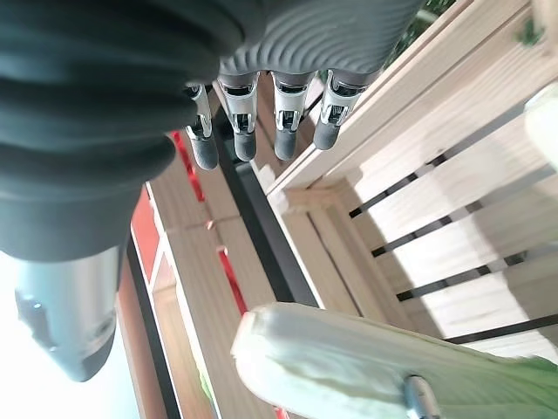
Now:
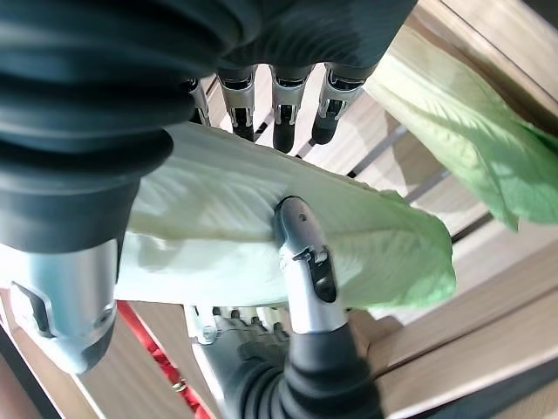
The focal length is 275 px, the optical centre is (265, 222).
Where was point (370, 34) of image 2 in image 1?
on the gripper
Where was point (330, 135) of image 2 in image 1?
moved
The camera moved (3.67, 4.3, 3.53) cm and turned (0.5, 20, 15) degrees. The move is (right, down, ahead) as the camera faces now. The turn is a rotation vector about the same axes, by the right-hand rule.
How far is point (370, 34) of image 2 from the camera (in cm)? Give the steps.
Match in image 1: it moves with the camera, so can't triangulate
Estimated depth ≈ 7.9 cm
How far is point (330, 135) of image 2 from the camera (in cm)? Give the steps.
Match in image 1: it moved, so can't triangulate
Estimated depth ≈ 16.9 cm
